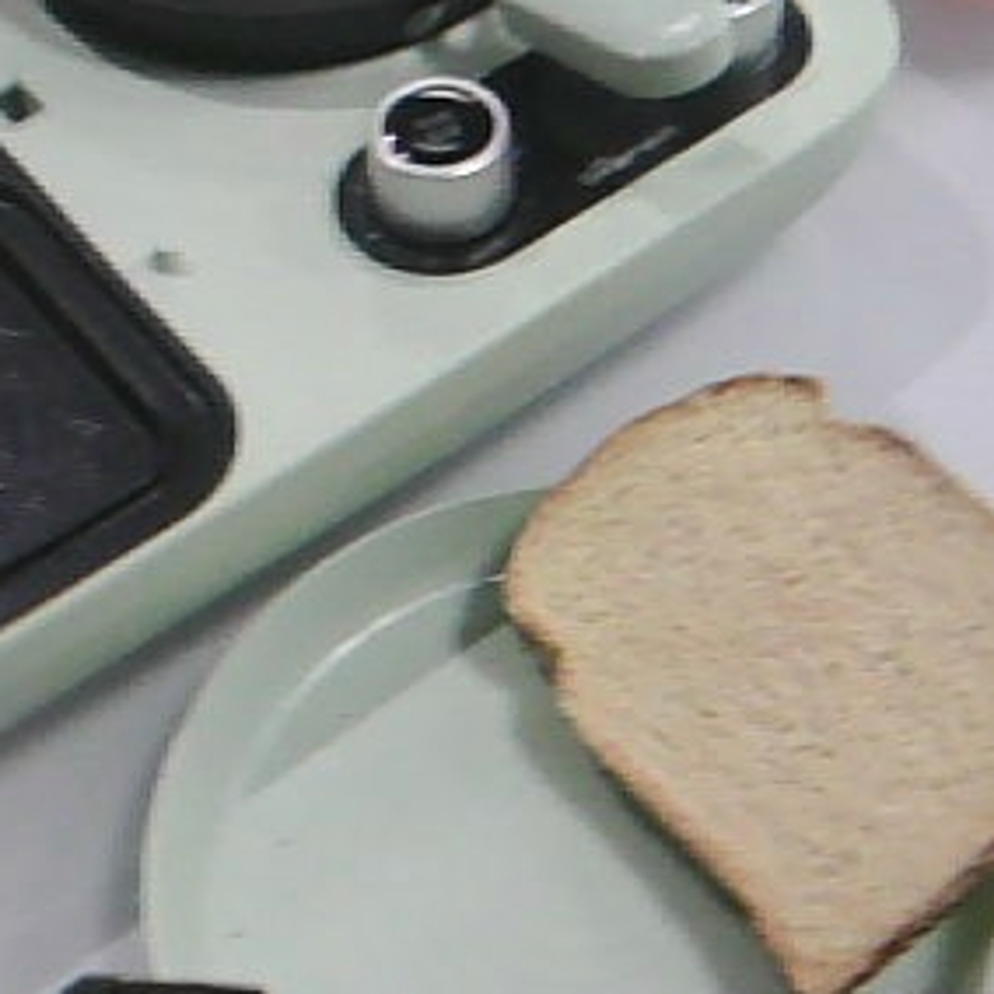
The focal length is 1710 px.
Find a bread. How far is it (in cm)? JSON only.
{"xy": [813, 656], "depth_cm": 38.4}
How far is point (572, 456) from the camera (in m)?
0.449
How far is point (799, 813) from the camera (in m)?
0.367
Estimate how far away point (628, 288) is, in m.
0.413
